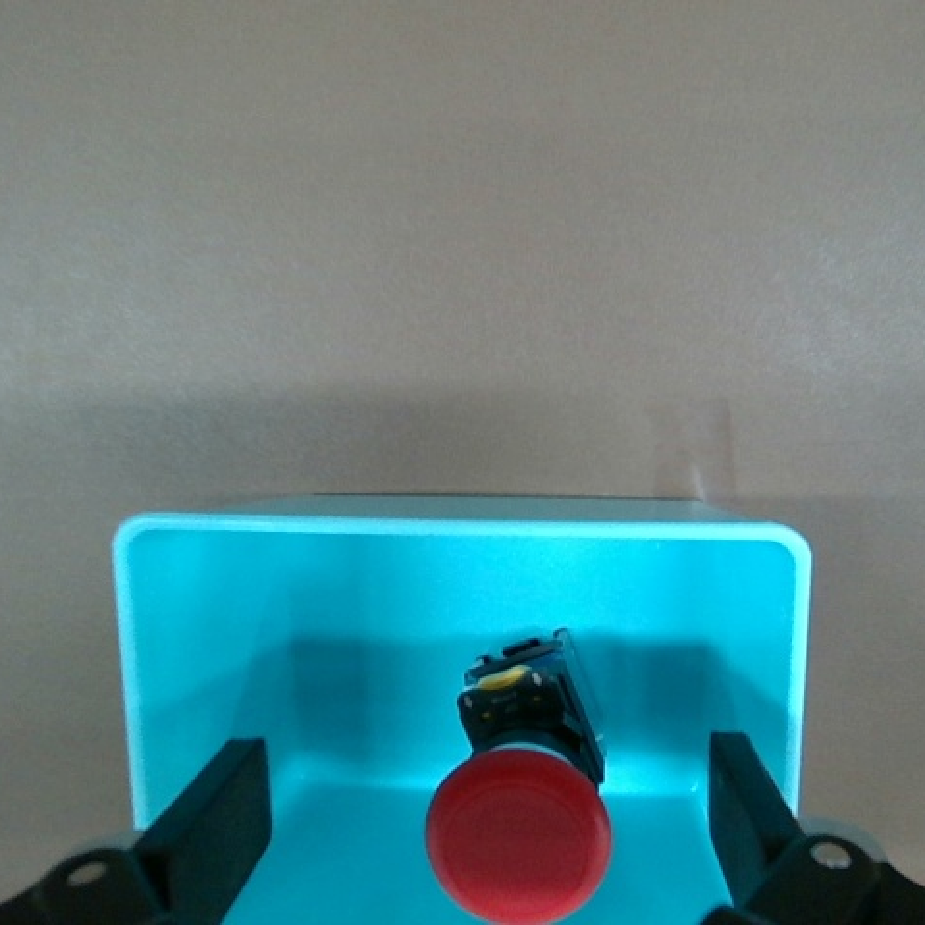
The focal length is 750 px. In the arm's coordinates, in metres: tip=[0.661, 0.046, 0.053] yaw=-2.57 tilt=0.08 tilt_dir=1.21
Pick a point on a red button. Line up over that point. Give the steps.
Red button: pixel (517, 841)
Going straight down, the gripper lands at: (492, 753)
Gap right in the picture: about 0.006 m
Gap up in the picture: about -0.009 m
Picture right, in the arm's axes = (cos(yaw), sin(yaw)) = (cos(-2.57), sin(-2.57)) = (-0.841, -0.541)
Picture up, in the arm's axes = (-sin(yaw), cos(yaw)) = (0.541, -0.841)
Move = gap right * picture right + gap up * picture up = 0.006 * (-0.841, -0.541) + (-0.009) * (0.541, -0.841) = (-0.010, 0.004) m
Target = tip + move = (0.661, 0.046) + (-0.010, 0.004) = (0.651, 0.050) m
Length of the move = sqrt((-0.010)^2 + 0.004^2) = 0.011 m
Lined up to begin with (within 0.02 m)? 0.011 < 0.02, so yes
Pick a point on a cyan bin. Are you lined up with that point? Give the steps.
Cyan bin: pixel (168, 634)
Going straight down, the gripper lands at: (492, 753)
Gap right in the picture: about -0.074 m
Gap up in the picture: about 0.026 m
Picture right, in the arm's axes = (cos(yaw), sin(yaw)) = (cos(-2.57), sin(-2.57)) = (-0.841, -0.541)
Picture up, in the arm's axes = (-sin(yaw), cos(yaw)) = (0.541, -0.841)
Move = gap right * picture right + gap up * picture up = -0.074 * (-0.841, -0.541) + 0.026 * (0.541, -0.841) = (0.076, 0.018) m
Target = tip + move = (0.661, 0.046) + (0.076, 0.018) = (0.737, 0.064) m
Length of the move = sqrt(0.076^2 + 0.018^2) = 0.078 m
Lined up (within 0.02 m)? 0.078 >= 0.02, so no
